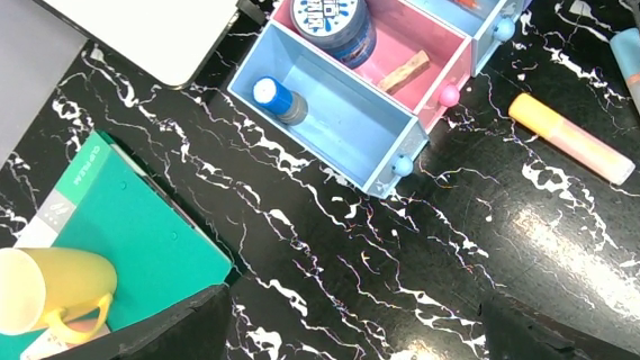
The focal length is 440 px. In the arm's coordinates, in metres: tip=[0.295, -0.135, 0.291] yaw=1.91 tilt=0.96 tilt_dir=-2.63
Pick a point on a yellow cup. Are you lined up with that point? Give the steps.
Yellow cup: pixel (51, 293)
Spot straight below the gripper: (425, 281)
Error right in the picture ~ -0.336 m
Error up in the picture ~ -0.015 m
Picture right, in the arm's axes = (cos(yaw), sin(yaw)) = (cos(1.91), sin(1.91)) = (-0.333, 0.943)
Picture up, in the arm's axes = (-sin(yaw), cos(yaw)) = (-0.943, -0.333)
Move = error right * picture right + error up * picture up = -0.336 * (-0.333, 0.943) + (-0.015) * (-0.943, -0.333) = (0.126, -0.312) m
New position = tip + move = (0.295, -0.135) + (0.126, -0.312) = (0.421, -0.447) m
Distance to move = sqrt(0.126**2 + (-0.312)**2) = 0.336 m
Lined up (within 0.02 m)? 0.336 >= 0.02, so no
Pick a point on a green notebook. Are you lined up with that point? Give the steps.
Green notebook: pixel (125, 225)
Spot straight below the gripper: (425, 281)
Error right in the picture ~ -0.332 m
Error up in the picture ~ 0.057 m
Picture right, in the arm's axes = (cos(yaw), sin(yaw)) = (cos(1.91), sin(1.91)) = (-0.333, 0.943)
Picture up, in the arm's axes = (-sin(yaw), cos(yaw)) = (-0.943, -0.333)
Move = error right * picture right + error up * picture up = -0.332 * (-0.333, 0.943) + 0.057 * (-0.943, -0.333) = (0.057, -0.332) m
New position = tip + move = (0.295, -0.135) + (0.057, -0.332) = (0.352, -0.467) m
Distance to move = sqrt(0.057**2 + (-0.332)**2) = 0.337 m
Lined up (within 0.02 m)? 0.337 >= 0.02, so no
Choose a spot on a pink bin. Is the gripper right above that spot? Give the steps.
Pink bin: pixel (418, 36)
Spot straight below the gripper: (425, 281)
Error right in the picture ~ -0.004 m
Error up in the picture ~ 0.226 m
Picture right, in the arm's axes = (cos(yaw), sin(yaw)) = (cos(1.91), sin(1.91)) = (-0.333, 0.943)
Picture up, in the arm's axes = (-sin(yaw), cos(yaw)) = (-0.943, -0.333)
Move = error right * picture right + error up * picture up = -0.004 * (-0.333, 0.943) + 0.226 * (-0.943, -0.333) = (-0.212, -0.079) m
New position = tip + move = (0.295, -0.135) + (-0.212, -0.079) = (0.083, -0.214) m
Distance to move = sqrt((-0.212)**2 + (-0.079)**2) = 0.226 m
Lined up (within 0.02 m)? 0.226 >= 0.02, so no
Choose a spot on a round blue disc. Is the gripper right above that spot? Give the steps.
Round blue disc: pixel (332, 14)
Spot straight below the gripper: (425, 281)
Error right in the picture ~ -0.073 m
Error up in the picture ~ 0.231 m
Picture right, in the arm's axes = (cos(yaw), sin(yaw)) = (cos(1.91), sin(1.91)) = (-0.333, 0.943)
Picture up, in the arm's axes = (-sin(yaw), cos(yaw)) = (-0.943, -0.333)
Move = error right * picture right + error up * picture up = -0.073 * (-0.333, 0.943) + 0.231 * (-0.943, -0.333) = (-0.194, -0.146) m
New position = tip + move = (0.295, -0.135) + (-0.194, -0.146) = (0.101, -0.281) m
Distance to move = sqrt((-0.194)**2 + (-0.146)**2) = 0.243 m
Lined up (within 0.02 m)? 0.243 >= 0.02, so no
